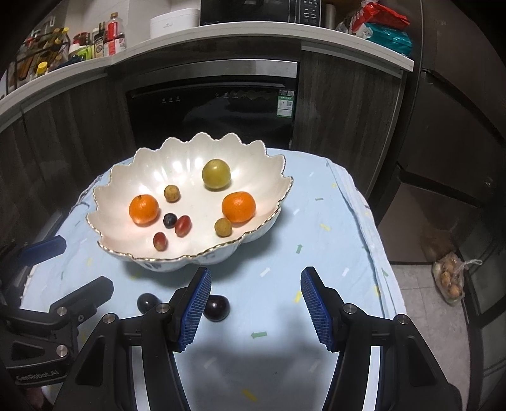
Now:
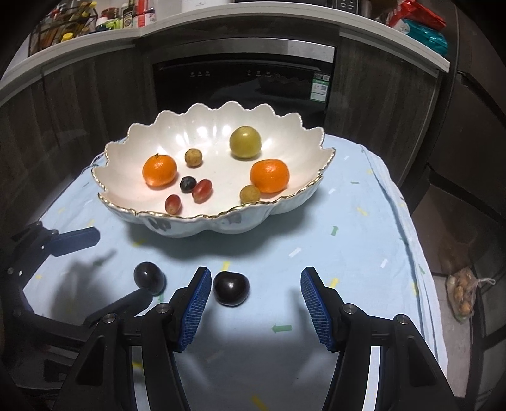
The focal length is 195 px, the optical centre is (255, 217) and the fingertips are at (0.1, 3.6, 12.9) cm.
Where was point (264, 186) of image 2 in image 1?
[234, 218]
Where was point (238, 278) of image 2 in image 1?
[219, 299]
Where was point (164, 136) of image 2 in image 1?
[143, 174]
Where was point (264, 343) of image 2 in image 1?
[247, 347]
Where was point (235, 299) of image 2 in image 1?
[218, 315]
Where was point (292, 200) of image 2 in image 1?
[257, 232]
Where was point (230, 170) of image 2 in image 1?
[205, 203]
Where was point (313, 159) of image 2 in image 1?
[276, 187]
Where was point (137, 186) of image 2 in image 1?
[126, 225]
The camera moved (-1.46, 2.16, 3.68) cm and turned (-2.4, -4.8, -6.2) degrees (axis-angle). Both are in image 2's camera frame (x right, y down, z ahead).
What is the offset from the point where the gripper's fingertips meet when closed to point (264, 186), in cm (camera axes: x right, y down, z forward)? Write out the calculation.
Match in image 1: (234, 218)
Lens distortion: small
With the camera's turn undone = (234, 218) rotated by (2.4, 4.8, 6.2) degrees = (251, 208)
Parallax in y = 208 − 186 = 22 px
Pixels from centre = 208 − 217 = -9 px
Depth = (focal length × move down − pixels from centre × move ahead) / parallax = (195 × 2.16 − (-9) × 3.68) / 22 = (421.2 − (-33.12)) / 22 = 454.32 / 22 = 20.7 cm
Right of the camera = (x − centre x) × depth / focal length = (264 − 255) × 20.7 / 195 = 1.0 cm
Down from the camera = (y − centre y) × depth / focal length = (186 − 217) × 20.7 / 195 = -3.3 cm
From the fingertips = (right, down, depth) − fingertips = (1.0, -3.3, 20.7) − (0.1, 3.6, 12.9) = (0.9, -6.9, 7.8) cm
Between the fingers? no
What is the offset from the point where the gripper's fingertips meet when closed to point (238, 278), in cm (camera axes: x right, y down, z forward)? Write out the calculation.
Match in image 1: (219, 299)
Lens distortion: too large to triangulate
Depth ≈ 13.6 cm
Right of the camera ≈ -1.3 cm
Down from the camera ≈ 4.4 cm
From the fingertips = (right, down, depth) − fingertips = (-1.3, 4.4, 13.6) − (0.1, 3.6, 12.9) = (-1.4, 0.8, 0.7) cm
Between the fingers? yes
